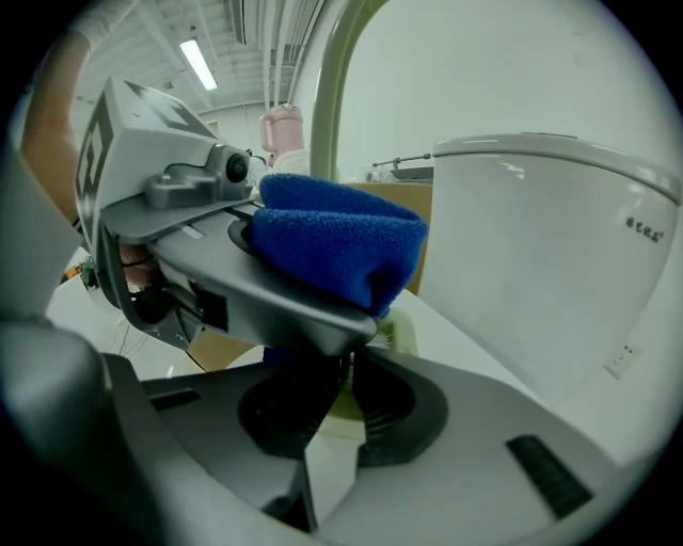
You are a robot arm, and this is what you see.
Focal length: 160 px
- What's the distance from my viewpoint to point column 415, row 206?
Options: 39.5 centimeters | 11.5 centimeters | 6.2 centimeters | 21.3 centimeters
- 39.5 centimeters
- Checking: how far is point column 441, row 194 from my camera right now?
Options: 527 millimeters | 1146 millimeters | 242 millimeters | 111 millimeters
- 242 millimeters
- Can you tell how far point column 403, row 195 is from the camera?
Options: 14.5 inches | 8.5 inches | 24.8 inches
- 14.5 inches
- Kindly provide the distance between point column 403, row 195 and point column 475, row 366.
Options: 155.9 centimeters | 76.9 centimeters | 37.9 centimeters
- 37.9 centimeters
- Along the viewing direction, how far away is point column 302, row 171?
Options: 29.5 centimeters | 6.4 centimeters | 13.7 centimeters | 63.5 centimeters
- 29.5 centimeters
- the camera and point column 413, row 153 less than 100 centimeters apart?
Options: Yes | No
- Yes
